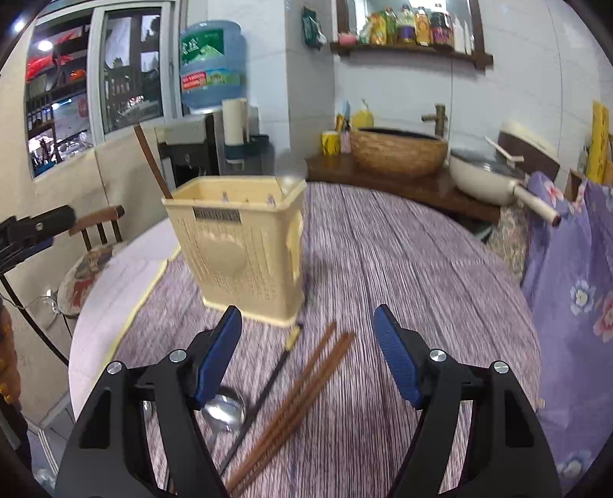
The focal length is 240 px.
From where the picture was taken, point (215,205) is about 19.2 cm away.
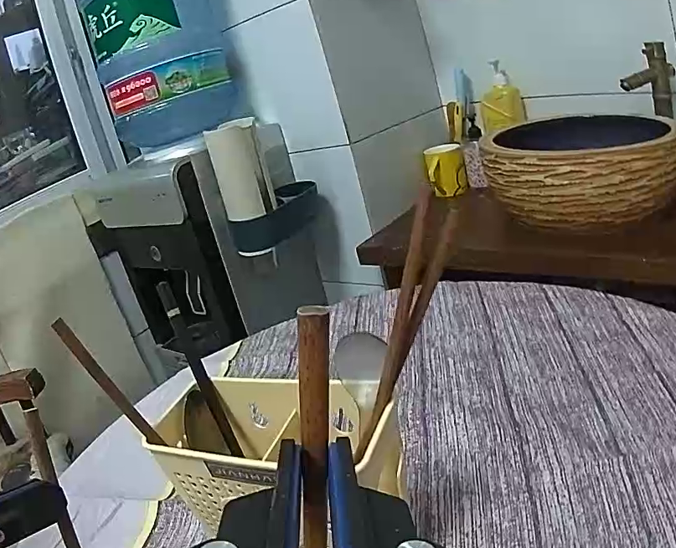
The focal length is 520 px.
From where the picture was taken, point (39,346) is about 93.8 cm away.
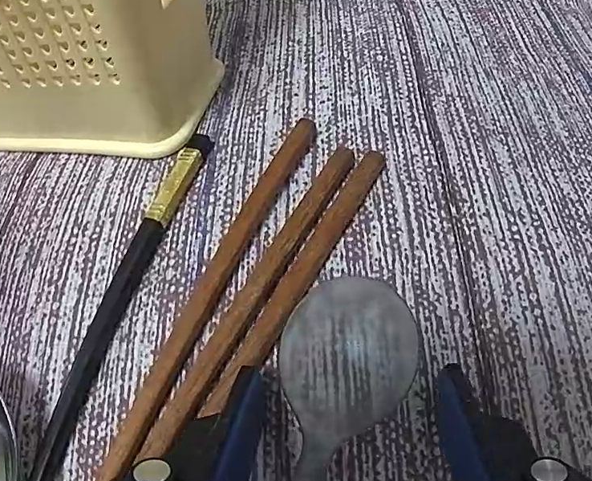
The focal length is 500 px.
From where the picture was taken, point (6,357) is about 13.8 cm away.
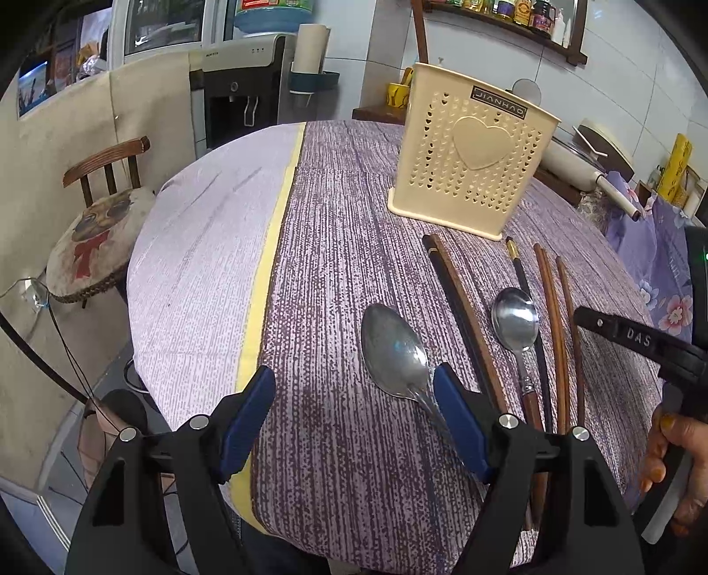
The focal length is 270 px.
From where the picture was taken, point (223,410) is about 7.7 cm away.
